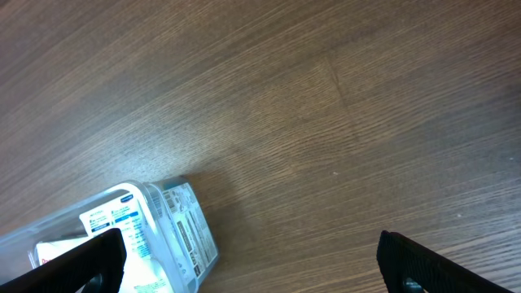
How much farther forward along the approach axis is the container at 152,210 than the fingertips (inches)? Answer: 4.7
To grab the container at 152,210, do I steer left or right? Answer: left
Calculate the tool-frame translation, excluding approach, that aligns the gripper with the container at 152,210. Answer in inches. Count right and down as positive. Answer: (-3.8, 3.1)
